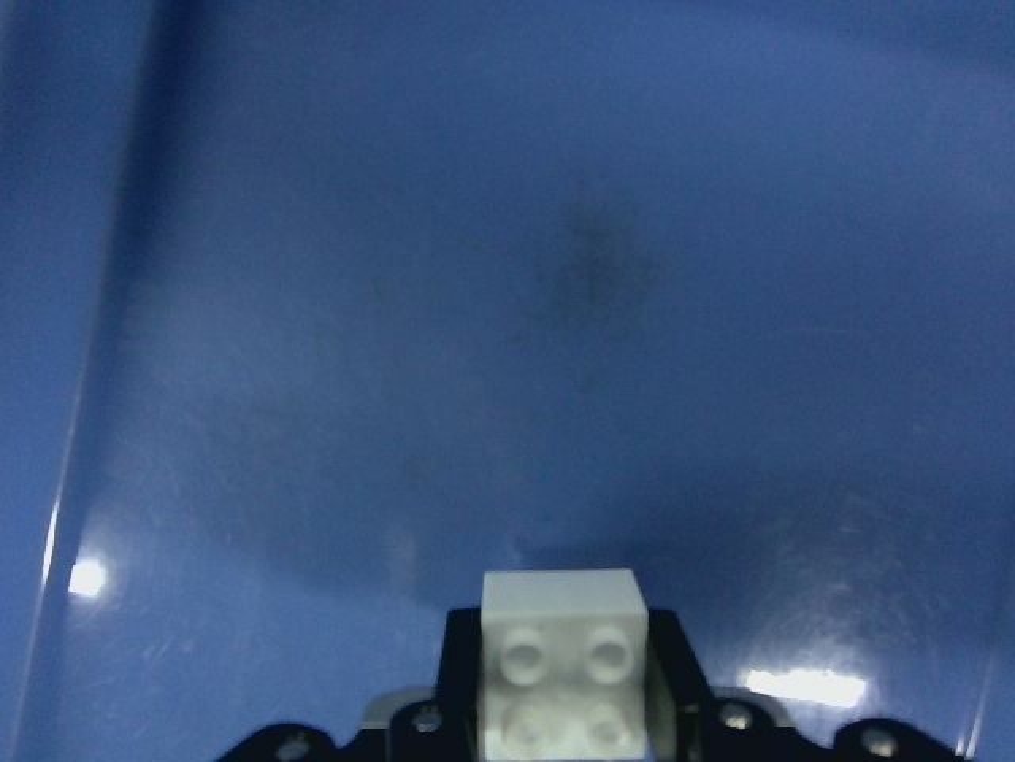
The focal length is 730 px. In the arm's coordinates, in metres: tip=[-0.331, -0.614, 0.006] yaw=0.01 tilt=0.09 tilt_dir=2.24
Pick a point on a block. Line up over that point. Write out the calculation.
Block: at (562, 697)
Where the gripper would land: (568, 647)
Error right in the picture ~ -0.002 m
Error up in the picture ~ -0.002 m
Picture right, in the arm's axes = (cos(yaw), sin(yaw)) = (cos(0.01), sin(0.01)) = (1.000, 0.010)
Picture up, in the arm's axes = (-sin(yaw), cos(yaw)) = (-0.010, 1.000)
Move = error right * picture right + error up * picture up = -0.002 * (1.000, 0.010) + (-0.002) * (-0.010, 1.000) = (-0.002, -0.002) m
Target = tip + move = (-0.331, -0.614) + (-0.002, -0.002) = (-0.333, -0.616) m
Length of the move = sqrt((-0.002)**2 + (-0.002)**2) = 0.003 m
Lined up before the move (within 0.02 m)? 0.003 < 0.02, so yes
